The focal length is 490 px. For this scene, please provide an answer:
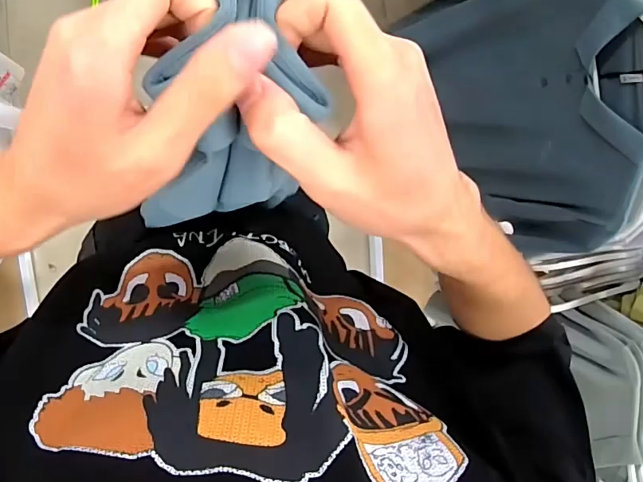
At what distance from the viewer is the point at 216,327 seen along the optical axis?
13.01 inches

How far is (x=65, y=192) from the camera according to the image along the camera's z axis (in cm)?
17.6

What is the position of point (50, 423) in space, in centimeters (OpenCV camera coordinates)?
(-15.1, 11.3, 24.5)

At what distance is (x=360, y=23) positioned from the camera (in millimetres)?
172

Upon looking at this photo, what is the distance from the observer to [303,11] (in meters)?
0.17

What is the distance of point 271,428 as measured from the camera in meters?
0.24

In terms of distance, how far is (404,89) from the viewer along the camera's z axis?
0.584ft

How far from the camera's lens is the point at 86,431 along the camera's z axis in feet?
0.78

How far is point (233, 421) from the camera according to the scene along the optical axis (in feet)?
0.81

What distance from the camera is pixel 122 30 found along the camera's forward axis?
14.8cm

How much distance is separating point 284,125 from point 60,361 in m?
0.24

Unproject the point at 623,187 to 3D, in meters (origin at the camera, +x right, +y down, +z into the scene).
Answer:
(0.399, -0.053, 0.543)

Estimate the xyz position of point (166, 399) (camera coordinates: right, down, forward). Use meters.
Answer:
(-0.083, 0.092, 0.261)
